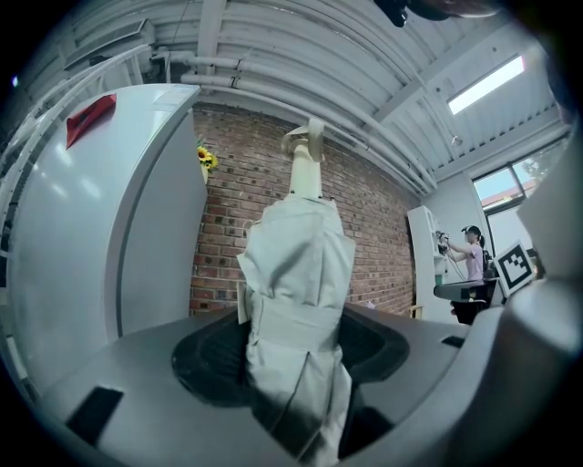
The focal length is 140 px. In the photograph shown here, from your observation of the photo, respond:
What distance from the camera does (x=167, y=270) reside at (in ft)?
1.029

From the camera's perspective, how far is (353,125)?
3.915ft

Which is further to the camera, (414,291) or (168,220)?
(414,291)

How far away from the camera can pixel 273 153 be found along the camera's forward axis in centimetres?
103.9

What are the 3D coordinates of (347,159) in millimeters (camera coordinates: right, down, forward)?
(661, -873, 1442)

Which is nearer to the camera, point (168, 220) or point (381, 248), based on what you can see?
point (168, 220)

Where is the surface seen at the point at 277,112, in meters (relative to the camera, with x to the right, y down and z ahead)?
(-0.147, -1.282, 1.183)

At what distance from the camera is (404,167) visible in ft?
5.248

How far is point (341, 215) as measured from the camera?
114.4cm

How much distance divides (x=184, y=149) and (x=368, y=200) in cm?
158.6

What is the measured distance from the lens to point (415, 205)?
6.743ft

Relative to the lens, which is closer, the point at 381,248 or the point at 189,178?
the point at 189,178

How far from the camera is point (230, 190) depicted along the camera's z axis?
0.828 metres

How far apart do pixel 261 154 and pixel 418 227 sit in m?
2.060

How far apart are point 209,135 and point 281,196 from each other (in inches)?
30.66

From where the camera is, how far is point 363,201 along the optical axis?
1.337 metres

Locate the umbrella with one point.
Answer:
(300, 310)

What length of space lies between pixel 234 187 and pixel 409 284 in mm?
2183
